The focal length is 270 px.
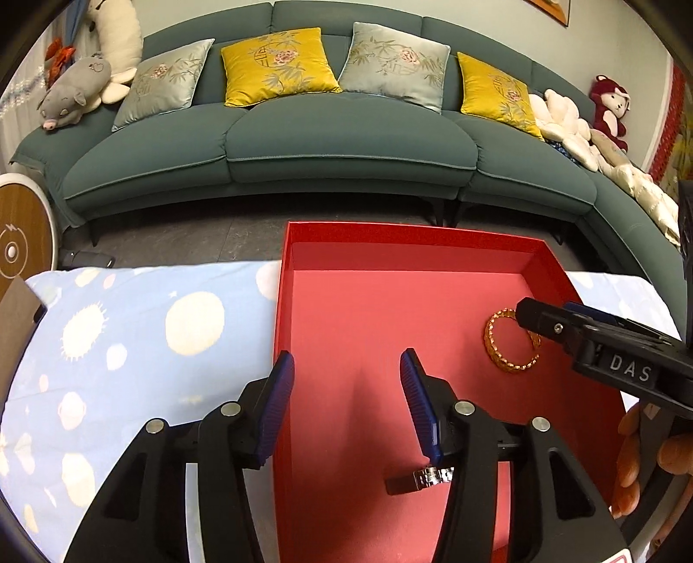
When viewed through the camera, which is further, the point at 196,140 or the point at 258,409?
the point at 196,140

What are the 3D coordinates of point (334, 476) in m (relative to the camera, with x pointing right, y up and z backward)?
(-0.008, -0.104, -0.124)

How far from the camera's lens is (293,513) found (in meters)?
0.107

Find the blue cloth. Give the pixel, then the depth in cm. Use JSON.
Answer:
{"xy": [130, 347], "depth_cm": 15.6}

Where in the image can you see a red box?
(284,303)

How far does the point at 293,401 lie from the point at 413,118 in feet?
2.633

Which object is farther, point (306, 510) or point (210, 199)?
point (210, 199)

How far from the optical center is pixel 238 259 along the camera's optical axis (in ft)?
2.517

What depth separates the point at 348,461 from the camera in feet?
0.429

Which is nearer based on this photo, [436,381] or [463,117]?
[436,381]

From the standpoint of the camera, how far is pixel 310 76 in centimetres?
71.9

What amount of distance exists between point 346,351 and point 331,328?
20 mm

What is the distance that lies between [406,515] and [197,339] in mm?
181

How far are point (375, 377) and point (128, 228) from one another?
1210 millimetres

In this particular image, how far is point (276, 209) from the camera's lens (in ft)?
3.068

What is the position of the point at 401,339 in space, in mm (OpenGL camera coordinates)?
(38, -35, -186)

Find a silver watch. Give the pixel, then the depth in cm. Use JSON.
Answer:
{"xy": [422, 477], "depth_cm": 12.1}

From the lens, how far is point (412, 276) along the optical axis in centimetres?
22.2

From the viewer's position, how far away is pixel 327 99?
0.695m

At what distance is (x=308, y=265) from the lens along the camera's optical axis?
21.2cm

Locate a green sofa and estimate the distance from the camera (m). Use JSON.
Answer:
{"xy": [347, 143], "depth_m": 0.593}
